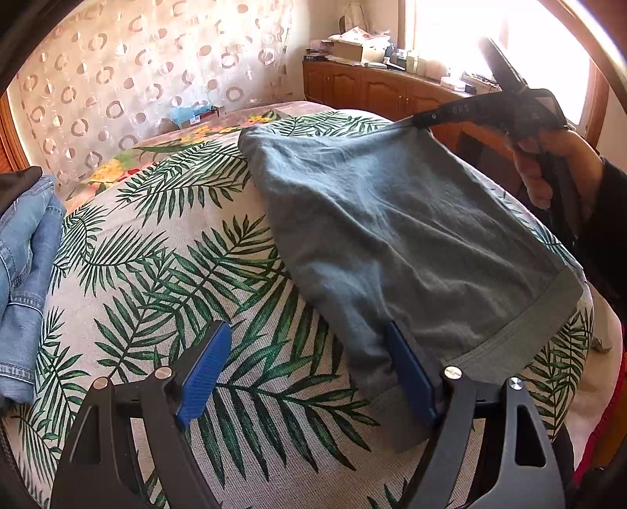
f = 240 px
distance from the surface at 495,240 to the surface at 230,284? 19.3 cm
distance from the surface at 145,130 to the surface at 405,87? 177.3 cm
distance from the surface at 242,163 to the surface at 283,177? 9.7 cm
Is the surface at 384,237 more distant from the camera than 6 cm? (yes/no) yes
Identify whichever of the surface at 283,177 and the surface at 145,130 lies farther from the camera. the surface at 145,130
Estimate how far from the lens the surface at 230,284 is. 14.1 cm
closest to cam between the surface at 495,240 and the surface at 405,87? the surface at 495,240
